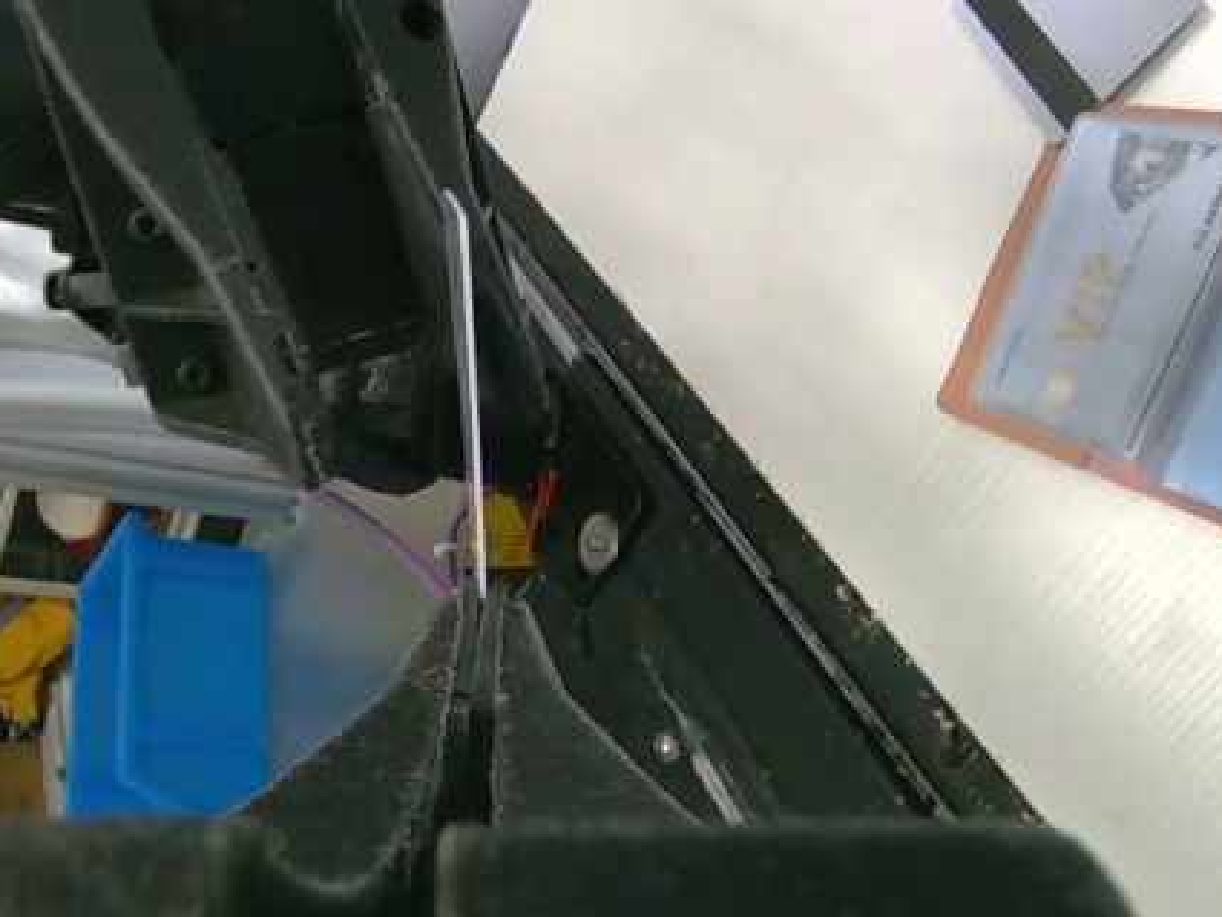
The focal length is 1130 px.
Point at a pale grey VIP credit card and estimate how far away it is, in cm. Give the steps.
Position in the image: (1137, 217)
Opposite edges: (1056, 432), (1176, 124)
Span in the image = √((1176 − 1056)² + (432 − 124)²) = 331 px
Real span ≈ 9.2 cm
Depth = focal length × real span ÷ span in the image = 1130 × 9.2 ÷ 331 = 31.4 cm
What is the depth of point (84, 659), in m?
0.908
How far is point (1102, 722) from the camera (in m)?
0.315
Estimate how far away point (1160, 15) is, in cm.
33.0
